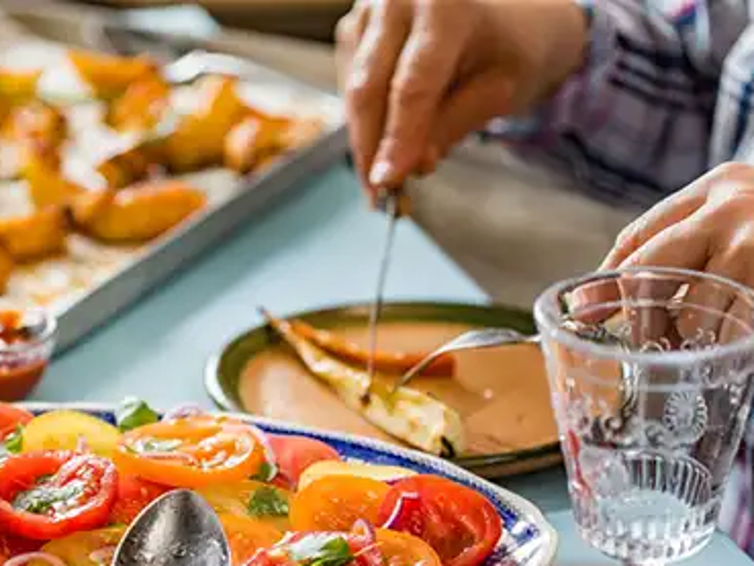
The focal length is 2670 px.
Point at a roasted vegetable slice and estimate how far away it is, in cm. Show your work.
Location: (381, 403)
Edge pixels: (266, 317), (460, 448)
Size in pixels = √((460 − 266)² + (448 − 317)²) = 234 px
Actual size ≈ 12.0 cm
Distance from the camera = focal length × actual size / size in pixels = 2670 × 12.0 / 234 = 136.9 cm
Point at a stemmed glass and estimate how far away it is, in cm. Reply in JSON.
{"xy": [652, 411], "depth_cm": 109.4}
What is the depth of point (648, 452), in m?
1.110
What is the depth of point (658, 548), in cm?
112.6
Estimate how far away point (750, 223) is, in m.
1.187
